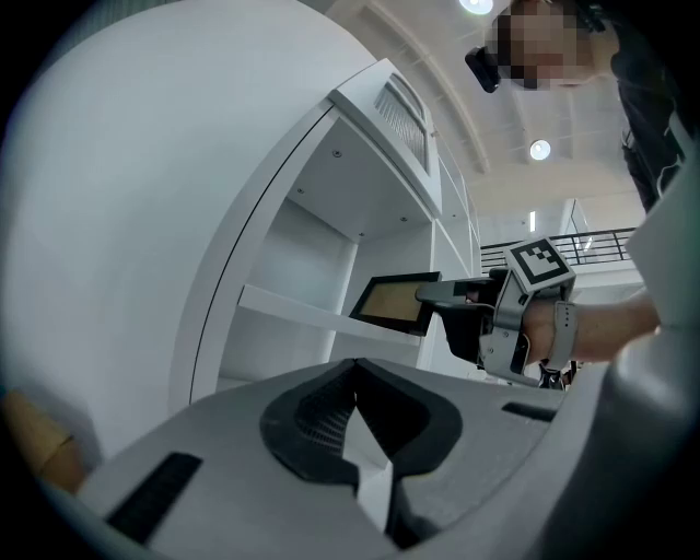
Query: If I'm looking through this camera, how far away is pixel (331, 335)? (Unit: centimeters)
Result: From the viewpoint of this photo, pixel (331, 335) is 41.6 centimetres away.
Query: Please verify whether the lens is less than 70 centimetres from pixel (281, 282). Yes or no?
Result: Yes
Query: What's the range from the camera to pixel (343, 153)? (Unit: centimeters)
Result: Pixel (343, 153) appears at a camera distance of 21.7 centimetres.
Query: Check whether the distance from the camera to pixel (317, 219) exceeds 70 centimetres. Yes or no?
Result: No
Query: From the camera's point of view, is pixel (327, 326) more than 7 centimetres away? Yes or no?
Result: Yes
